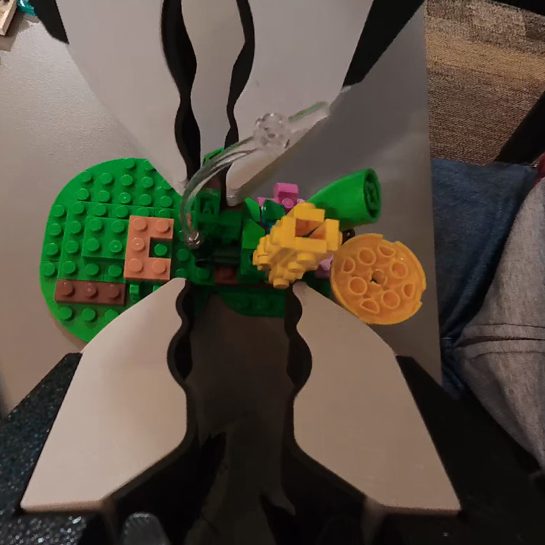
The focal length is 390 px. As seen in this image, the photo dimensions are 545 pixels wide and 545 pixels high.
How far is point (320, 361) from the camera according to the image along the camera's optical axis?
9.1 cm

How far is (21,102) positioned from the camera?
0.540ft

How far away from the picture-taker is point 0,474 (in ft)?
0.193

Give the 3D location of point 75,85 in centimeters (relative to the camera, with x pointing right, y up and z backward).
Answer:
(-8.8, 8.0, -17.4)

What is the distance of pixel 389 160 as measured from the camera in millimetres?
195

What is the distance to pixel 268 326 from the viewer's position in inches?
5.95

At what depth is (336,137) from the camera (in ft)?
0.637

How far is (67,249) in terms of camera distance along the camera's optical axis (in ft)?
0.445

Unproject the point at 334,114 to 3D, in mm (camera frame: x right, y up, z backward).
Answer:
(28, 73, -199)

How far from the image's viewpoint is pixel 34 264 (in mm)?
140

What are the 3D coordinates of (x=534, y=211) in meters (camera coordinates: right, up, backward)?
(0.169, 0.037, -0.279)

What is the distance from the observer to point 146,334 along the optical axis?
0.313 ft
